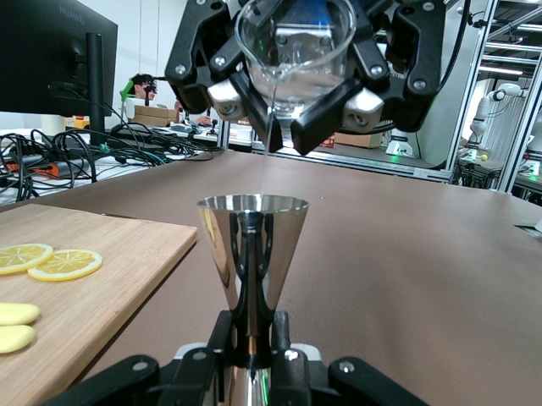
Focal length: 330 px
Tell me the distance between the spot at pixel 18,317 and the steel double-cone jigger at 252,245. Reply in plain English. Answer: Looks like 20.1 centimeters.
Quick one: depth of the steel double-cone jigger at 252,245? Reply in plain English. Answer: Close to 12.0 centimeters.
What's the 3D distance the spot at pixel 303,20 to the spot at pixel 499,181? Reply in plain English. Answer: Around 146.7 centimeters, point to point.
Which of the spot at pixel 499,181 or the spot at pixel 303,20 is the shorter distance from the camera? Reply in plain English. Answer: I'd say the spot at pixel 303,20.
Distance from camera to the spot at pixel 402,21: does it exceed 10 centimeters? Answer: yes
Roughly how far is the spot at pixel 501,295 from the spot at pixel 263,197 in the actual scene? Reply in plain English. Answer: Straight line: 39.8 centimeters.
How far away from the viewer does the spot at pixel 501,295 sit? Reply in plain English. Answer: 40.6 centimeters from the camera.
